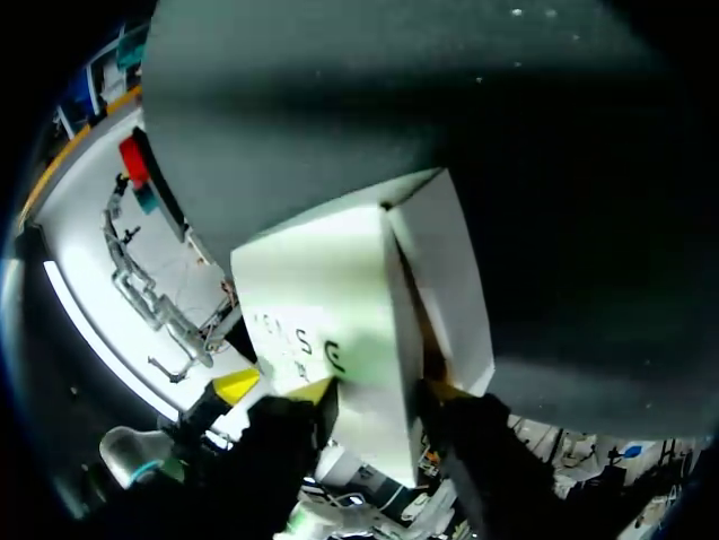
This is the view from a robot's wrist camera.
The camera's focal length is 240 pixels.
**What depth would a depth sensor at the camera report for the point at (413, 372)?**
9.1 centimeters

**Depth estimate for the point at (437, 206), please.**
7.7 centimeters

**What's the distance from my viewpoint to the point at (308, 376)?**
14.3 centimeters

